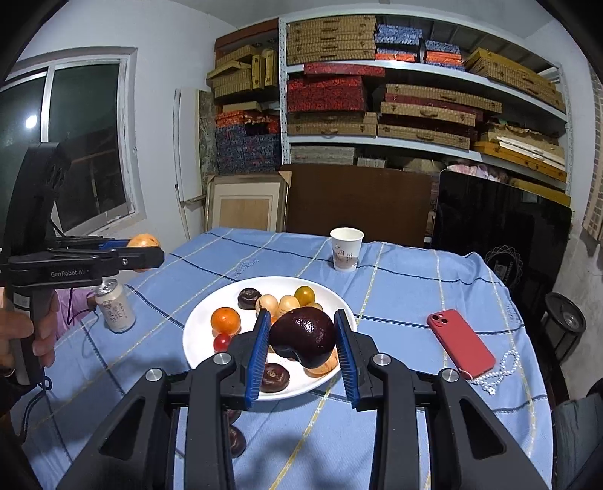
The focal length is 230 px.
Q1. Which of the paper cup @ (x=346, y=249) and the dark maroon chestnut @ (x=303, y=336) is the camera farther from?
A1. The paper cup.

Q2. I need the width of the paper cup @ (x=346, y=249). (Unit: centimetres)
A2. 6.2 cm.

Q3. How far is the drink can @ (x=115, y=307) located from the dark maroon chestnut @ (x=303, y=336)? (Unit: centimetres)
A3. 39.7 cm.

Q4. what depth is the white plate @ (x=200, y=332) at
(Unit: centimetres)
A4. 32.7 cm.

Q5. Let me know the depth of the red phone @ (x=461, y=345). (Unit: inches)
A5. 11.3 in.

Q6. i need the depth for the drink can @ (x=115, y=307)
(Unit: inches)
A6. 12.1 in.

